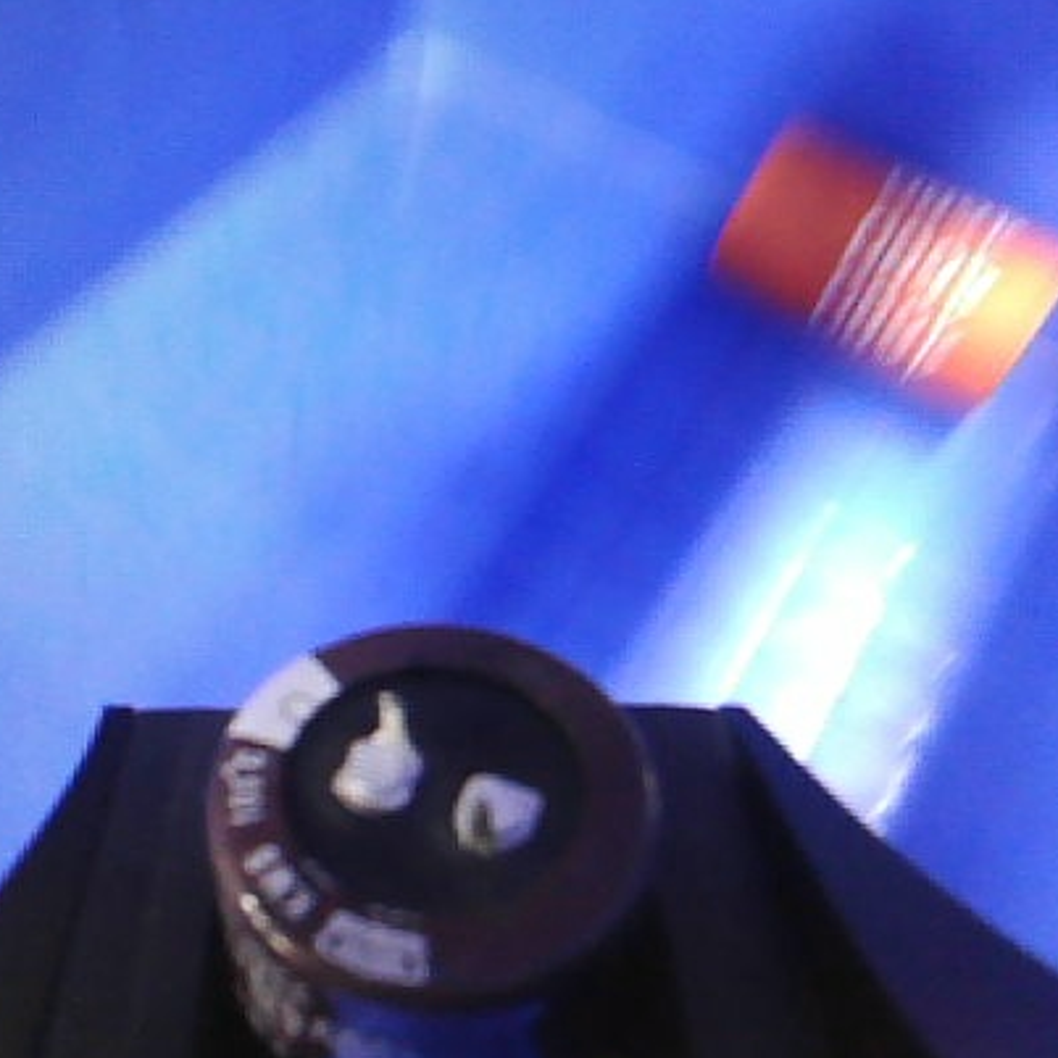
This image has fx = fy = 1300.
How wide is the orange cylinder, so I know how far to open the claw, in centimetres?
5.1
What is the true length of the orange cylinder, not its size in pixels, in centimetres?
8.4
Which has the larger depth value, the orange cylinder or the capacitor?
orange cylinder
